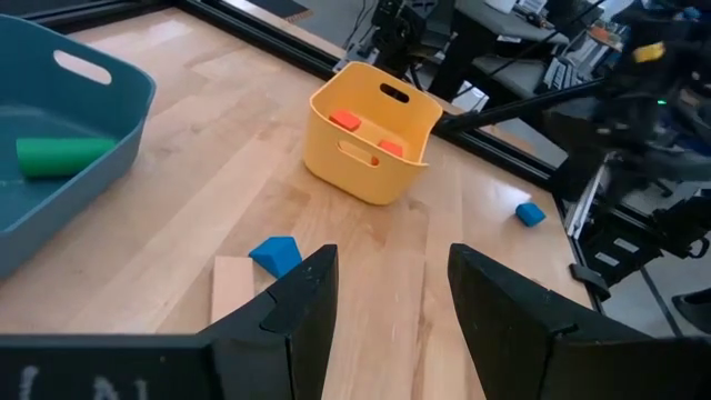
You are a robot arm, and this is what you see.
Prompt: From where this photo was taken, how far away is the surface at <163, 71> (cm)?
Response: roughly 43.6 cm

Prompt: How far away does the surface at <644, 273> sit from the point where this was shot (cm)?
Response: roughly 231.9 cm

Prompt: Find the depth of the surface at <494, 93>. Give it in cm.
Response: roughly 82.7 cm

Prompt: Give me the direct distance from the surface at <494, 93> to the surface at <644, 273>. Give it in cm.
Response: roughly 226.8 cm

